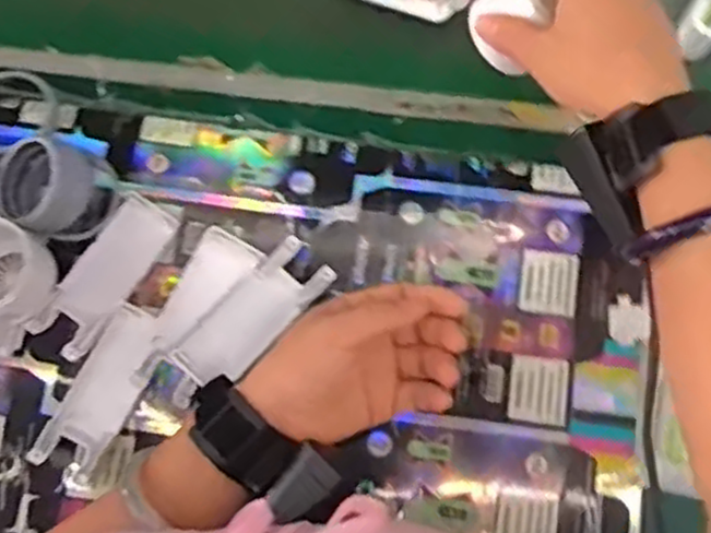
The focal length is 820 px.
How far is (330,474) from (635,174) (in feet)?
0.711

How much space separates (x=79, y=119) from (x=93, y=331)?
0.148m

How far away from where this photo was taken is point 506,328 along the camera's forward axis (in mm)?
508

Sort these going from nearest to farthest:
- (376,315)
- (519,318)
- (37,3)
(376,315)
(519,318)
(37,3)

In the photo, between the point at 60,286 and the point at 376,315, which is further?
the point at 60,286

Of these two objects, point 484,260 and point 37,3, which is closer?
point 484,260

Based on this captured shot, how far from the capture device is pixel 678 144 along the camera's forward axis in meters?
0.366

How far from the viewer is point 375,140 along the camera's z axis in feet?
1.772

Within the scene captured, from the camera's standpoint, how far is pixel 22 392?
1.692 ft

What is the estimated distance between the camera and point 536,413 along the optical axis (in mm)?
493

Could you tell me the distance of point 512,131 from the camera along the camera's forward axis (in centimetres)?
53.6

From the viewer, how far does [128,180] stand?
21.24 inches

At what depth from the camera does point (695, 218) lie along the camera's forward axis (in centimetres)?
36.2

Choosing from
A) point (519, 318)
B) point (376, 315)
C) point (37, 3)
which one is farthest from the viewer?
point (37, 3)

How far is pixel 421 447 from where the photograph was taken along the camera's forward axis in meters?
0.492

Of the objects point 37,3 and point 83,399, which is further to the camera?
point 37,3

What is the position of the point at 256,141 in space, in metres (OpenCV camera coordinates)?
(-0.065, -0.082, 0.543)

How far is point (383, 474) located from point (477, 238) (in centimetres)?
15.8

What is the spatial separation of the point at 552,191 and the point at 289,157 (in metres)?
0.171

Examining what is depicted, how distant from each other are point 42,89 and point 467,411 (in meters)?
0.349

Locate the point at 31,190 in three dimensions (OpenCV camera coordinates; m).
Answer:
(-0.208, -0.049, 0.539)

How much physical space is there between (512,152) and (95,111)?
279mm

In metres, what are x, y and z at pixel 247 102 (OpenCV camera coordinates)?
(-0.072, -0.110, 0.552)
